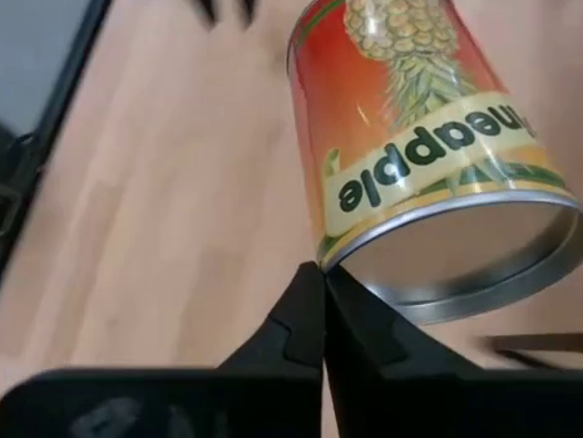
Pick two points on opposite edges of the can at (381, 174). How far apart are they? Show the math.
Actual size ≈ 5.9 cm
Endpoints: (313, 219), (506, 93)
Size in the image = √((506 − 313)² + (219 − 93)²) = 230 px
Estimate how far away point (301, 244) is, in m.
0.369
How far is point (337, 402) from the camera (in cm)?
8.3
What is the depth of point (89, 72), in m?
0.444
